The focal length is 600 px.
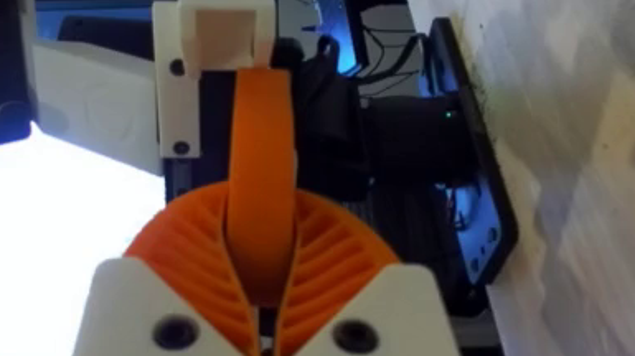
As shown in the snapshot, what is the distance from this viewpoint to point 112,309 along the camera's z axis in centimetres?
11.3

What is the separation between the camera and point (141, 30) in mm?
332

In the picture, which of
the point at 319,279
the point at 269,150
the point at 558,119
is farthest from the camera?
the point at 558,119

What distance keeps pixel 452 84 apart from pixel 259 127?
0.340 m

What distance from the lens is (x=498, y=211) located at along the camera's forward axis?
0.398 meters

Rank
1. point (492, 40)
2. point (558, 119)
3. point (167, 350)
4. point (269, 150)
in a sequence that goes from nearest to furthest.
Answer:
point (167, 350), point (269, 150), point (558, 119), point (492, 40)

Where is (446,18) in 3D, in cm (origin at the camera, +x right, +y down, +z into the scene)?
(10.5, -13.3, 51.4)

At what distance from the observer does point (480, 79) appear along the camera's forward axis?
0.451m

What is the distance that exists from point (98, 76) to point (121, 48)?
0.097ft

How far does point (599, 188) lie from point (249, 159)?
0.209 metres

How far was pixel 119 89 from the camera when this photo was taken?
0.292 metres

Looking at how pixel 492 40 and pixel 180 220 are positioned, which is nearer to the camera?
pixel 180 220

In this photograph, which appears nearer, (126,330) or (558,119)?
(126,330)

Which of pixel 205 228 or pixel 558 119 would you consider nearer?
pixel 205 228

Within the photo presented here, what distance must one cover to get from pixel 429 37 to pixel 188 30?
1.193ft

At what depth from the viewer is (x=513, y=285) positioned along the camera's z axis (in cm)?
40.3

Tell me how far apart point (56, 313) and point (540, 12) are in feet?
7.538

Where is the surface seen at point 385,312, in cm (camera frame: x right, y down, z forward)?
(1.2, 2.5, 11.7)

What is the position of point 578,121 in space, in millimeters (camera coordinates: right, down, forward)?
(128, -29, 316)

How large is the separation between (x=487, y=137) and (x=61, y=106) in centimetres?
28.2

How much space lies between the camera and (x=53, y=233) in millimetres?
2436

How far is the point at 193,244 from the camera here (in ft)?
0.443

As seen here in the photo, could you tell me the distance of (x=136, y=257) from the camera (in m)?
0.125
